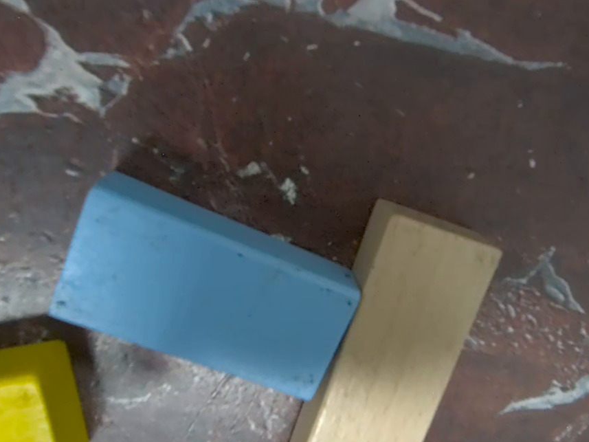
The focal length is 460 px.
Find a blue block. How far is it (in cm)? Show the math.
Pixel: (178, 280)
Edges: (72, 240), (344, 331)
Size in the image = √((344 − 72)² + (331 − 240)²) = 287 px
True size ≈ 6.0 cm
Depth = focal length × true size / size in the image = 460 × 6.0 / 287 = 9.6 cm
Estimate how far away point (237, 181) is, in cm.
11.0
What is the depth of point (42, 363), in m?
0.103
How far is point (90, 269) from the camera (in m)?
0.095
